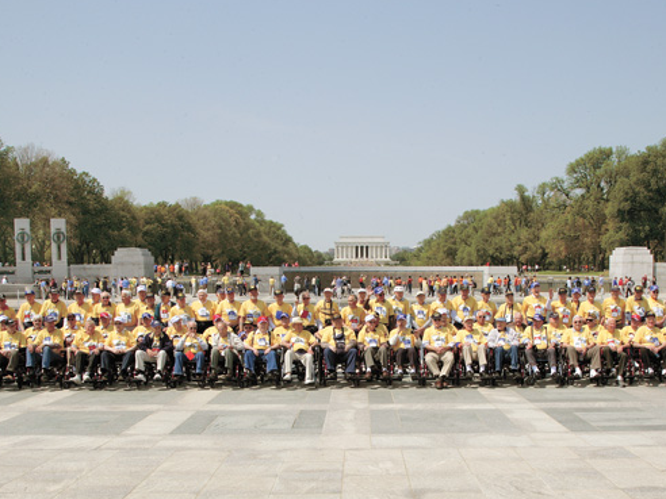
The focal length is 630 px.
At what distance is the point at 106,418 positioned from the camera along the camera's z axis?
895 cm

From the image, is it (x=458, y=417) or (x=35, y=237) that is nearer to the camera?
(x=458, y=417)

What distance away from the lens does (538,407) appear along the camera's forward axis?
356 inches

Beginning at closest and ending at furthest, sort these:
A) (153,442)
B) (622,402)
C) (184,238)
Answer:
(153,442), (622,402), (184,238)

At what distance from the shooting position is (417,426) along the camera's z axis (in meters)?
8.09

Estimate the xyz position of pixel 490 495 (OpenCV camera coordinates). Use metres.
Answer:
(1.42, 2.21, 5.52)

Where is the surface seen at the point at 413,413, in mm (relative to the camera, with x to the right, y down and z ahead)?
(1161, 2345, 8898)

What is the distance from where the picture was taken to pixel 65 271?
45884 millimetres

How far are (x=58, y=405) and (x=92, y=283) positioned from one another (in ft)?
126

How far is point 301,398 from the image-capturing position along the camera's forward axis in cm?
1008

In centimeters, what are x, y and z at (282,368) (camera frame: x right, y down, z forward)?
(-87, 209, 1105)

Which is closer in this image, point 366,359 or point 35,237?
point 366,359

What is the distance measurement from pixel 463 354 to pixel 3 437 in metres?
6.89

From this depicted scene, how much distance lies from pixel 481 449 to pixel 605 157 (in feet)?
226

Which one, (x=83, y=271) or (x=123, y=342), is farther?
(x=83, y=271)

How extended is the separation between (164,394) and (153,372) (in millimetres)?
705

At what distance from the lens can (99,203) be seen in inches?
2355

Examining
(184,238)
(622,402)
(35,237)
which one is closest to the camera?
(622,402)

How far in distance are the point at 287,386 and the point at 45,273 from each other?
40.8 m

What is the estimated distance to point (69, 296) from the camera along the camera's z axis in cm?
3806

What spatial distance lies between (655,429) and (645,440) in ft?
2.01

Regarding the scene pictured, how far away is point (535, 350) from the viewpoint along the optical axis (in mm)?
10814

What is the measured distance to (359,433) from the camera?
7813 millimetres
